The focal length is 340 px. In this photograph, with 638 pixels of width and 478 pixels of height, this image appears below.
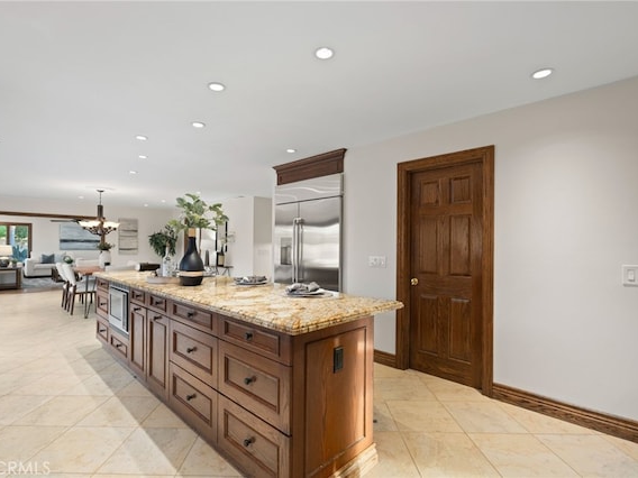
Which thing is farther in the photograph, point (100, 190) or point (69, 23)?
point (100, 190)

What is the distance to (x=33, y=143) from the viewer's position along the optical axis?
3.73 metres

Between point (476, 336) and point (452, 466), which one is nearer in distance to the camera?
point (452, 466)

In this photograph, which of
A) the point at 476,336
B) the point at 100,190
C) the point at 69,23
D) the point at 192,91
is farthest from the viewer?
the point at 100,190

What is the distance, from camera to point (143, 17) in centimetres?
164

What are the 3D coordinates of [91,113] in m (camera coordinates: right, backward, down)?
(-1.95, -2.86, -1.07)

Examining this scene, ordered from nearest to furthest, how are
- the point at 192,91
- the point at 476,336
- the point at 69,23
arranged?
the point at 69,23 → the point at 192,91 → the point at 476,336

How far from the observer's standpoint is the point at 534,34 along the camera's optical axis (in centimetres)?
182

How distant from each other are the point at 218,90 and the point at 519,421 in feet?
10.6

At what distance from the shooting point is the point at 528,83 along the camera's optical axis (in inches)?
93.4

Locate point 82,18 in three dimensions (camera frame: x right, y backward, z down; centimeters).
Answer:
(-116, -164, -108)

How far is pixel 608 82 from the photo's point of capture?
2346 mm

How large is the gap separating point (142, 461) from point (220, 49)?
94.7 inches

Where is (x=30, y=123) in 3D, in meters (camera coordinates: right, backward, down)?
(-2.70, -3.11, -1.08)

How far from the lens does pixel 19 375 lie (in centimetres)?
313

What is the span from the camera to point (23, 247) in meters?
12.0

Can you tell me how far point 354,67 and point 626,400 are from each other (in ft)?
9.18

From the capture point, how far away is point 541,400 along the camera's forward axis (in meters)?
2.61

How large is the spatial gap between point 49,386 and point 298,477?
8.67 ft

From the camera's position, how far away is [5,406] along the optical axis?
2517mm

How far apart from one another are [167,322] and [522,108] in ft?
10.4

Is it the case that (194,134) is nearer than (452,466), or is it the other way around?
(452,466)

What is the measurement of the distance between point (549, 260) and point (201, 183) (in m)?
5.58
